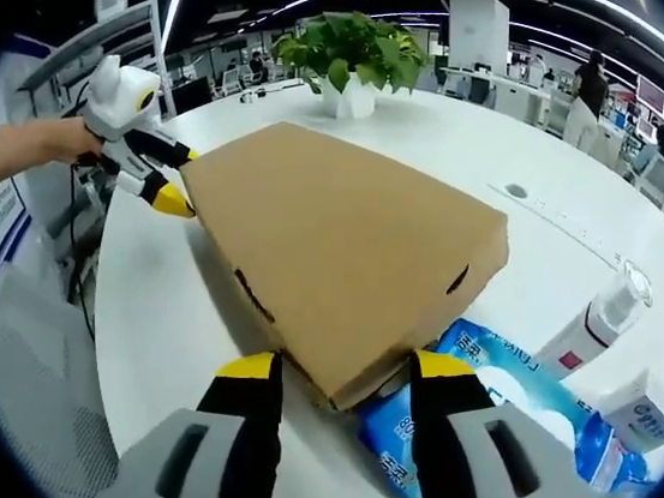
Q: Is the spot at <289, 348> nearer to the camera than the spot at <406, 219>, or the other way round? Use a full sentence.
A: From the camera's viewpoint, the closer of the spot at <406, 219> and the spot at <289, 348> is the spot at <289, 348>.
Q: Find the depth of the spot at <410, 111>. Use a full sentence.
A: Looking through the camera, the spot at <410, 111> is about 61.8 centimetres away.
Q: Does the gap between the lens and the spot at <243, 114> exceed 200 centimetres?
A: no
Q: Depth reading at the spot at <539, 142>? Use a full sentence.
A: From the viewpoint of this photo, the spot at <539, 142> is 47.2 centimetres away.
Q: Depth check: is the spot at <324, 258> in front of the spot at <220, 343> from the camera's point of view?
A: yes
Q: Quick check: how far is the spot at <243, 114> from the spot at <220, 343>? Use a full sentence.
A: The distance from the spot at <243, 114> to the spot at <220, 343> is 83.9 centimetres.
